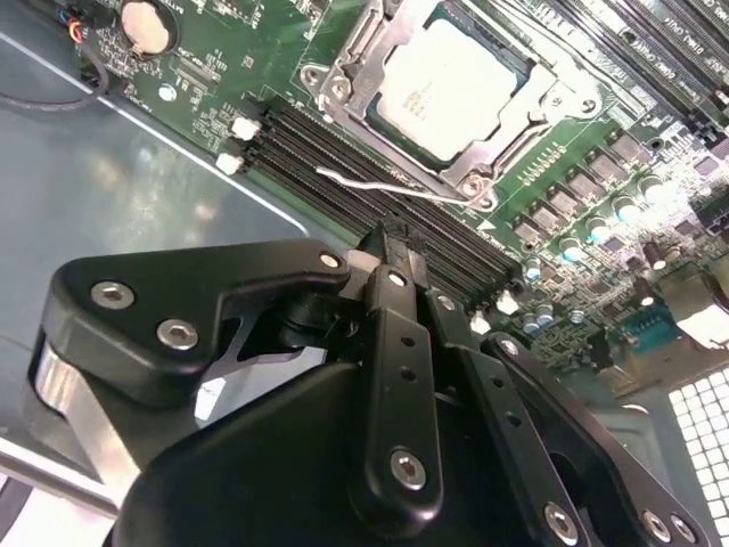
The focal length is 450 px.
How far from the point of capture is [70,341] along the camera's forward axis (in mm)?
66

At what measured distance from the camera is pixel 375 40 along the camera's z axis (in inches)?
6.55

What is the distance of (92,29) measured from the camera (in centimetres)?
18.0

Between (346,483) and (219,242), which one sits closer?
(346,483)

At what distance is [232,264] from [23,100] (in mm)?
151

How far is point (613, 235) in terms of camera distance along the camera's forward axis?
0.203m

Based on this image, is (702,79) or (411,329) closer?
(411,329)

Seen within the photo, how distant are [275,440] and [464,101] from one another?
149 millimetres

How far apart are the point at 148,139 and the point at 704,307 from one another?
0.830ft

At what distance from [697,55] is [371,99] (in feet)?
0.374

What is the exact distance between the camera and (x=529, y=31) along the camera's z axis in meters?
0.157

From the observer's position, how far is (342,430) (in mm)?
72

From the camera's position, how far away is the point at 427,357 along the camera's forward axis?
90 mm

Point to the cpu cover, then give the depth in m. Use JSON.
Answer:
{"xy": [371, 47], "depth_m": 0.168}

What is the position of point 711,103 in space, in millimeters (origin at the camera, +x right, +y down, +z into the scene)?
(123, -59, 157)

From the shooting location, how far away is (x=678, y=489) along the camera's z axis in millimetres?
183

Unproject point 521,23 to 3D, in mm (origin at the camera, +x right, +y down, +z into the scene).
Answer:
(55, -87, 156)

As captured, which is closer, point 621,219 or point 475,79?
point 475,79
